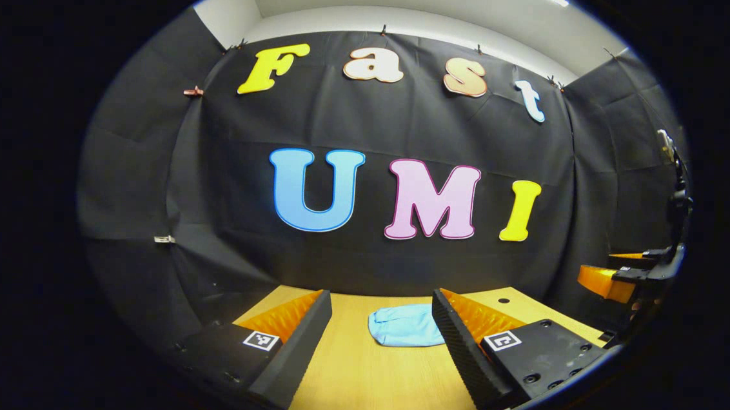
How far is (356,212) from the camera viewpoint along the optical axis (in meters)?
0.704

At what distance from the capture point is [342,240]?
2.370ft

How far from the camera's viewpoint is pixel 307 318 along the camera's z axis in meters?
0.104

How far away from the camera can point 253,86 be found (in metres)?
0.639

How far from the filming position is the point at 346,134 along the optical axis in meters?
0.673

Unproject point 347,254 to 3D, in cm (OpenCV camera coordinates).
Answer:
(-6.4, 20.1, 73.2)

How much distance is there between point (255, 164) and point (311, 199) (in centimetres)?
26.8

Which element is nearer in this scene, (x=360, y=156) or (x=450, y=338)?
(x=450, y=338)

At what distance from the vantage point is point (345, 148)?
0.677m

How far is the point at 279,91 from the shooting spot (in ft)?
2.131

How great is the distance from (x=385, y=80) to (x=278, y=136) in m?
0.463

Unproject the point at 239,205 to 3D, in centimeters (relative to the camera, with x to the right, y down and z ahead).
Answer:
(-48.5, 0.4, 69.6)

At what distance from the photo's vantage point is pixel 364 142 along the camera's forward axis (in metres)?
0.677

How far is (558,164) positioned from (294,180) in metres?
1.140

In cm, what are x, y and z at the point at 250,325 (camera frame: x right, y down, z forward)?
(-6.7, 7.6, 8.4)

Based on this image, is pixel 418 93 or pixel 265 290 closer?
pixel 418 93

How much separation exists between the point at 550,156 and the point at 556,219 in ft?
1.103

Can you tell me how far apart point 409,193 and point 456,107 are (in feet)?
1.377

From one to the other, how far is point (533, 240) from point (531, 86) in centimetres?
85.2

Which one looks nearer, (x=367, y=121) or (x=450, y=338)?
(x=450, y=338)

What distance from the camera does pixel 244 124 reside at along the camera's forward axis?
65.9 centimetres
